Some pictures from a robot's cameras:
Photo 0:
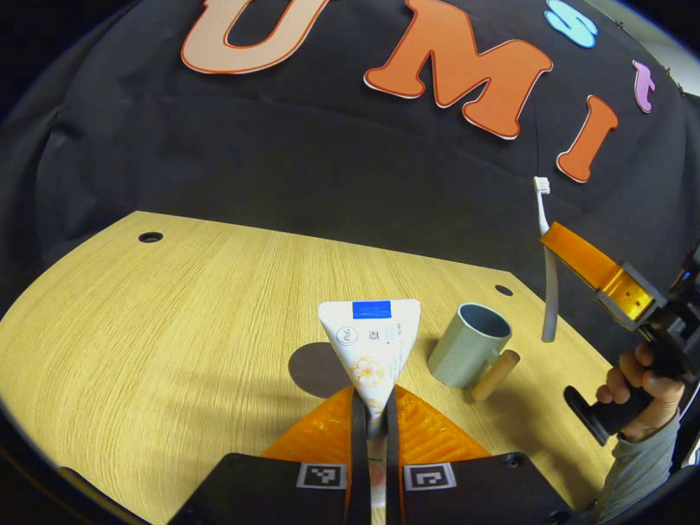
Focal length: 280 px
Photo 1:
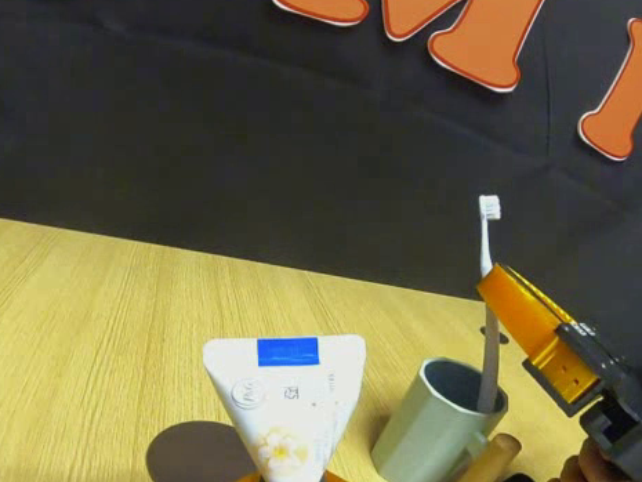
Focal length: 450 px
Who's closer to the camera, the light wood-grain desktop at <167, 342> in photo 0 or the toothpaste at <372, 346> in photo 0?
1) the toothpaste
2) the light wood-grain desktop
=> 1) the toothpaste
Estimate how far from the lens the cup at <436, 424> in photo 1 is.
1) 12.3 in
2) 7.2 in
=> 1) 12.3 in
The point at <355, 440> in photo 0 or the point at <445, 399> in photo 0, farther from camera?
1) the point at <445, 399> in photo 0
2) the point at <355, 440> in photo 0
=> 1) the point at <445, 399> in photo 0
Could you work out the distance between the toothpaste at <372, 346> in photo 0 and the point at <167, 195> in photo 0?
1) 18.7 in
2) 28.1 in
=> 2) 28.1 in
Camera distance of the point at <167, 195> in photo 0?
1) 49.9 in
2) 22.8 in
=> 2) 22.8 in
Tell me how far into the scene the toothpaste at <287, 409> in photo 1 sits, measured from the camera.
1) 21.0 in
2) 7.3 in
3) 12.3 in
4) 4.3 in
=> 4) 4.3 in
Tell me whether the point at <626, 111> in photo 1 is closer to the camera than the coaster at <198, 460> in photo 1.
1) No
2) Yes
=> 1) No
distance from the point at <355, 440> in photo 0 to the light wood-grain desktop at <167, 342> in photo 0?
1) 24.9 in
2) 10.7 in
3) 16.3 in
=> 2) 10.7 in
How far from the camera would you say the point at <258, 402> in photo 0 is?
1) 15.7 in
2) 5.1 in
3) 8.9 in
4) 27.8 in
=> 3) 8.9 in
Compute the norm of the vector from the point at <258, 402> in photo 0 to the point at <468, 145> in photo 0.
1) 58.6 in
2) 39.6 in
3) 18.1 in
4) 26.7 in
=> 4) 26.7 in
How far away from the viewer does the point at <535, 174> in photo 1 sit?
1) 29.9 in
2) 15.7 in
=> 1) 29.9 in
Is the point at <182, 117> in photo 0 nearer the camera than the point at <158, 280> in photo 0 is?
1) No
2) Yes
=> 1) No
